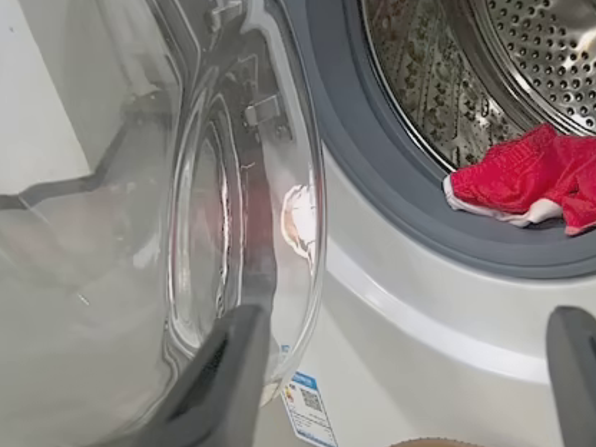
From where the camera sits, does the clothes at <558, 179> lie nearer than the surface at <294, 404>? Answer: yep
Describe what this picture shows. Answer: An open front-loading washing machine has red fabric with white edging at the mouth of its metal drum, with its clear door swung to the left and dark gripper fingers at the bottom of the view.
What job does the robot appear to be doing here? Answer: Loading or unloading laundry
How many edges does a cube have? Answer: A cube has twelve edges.
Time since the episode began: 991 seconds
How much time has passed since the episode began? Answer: 991 seconds have passed since the episode began.
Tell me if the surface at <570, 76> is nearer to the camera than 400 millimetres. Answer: nope
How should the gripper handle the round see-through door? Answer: Hold it by the rim and swing it gently along its hinge without forcing it.
